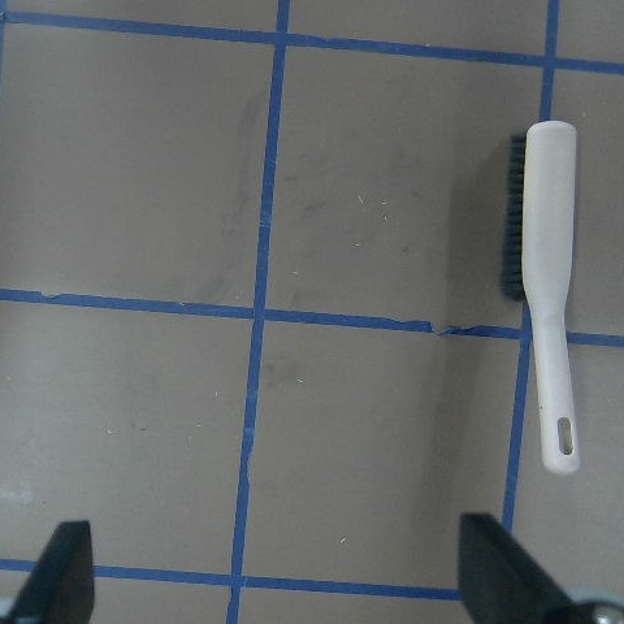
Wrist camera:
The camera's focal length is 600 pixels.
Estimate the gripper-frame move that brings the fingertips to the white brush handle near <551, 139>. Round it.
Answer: right by 24 cm / up by 16 cm / forward by 33 cm
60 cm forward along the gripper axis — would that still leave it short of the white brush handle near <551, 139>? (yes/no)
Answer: no
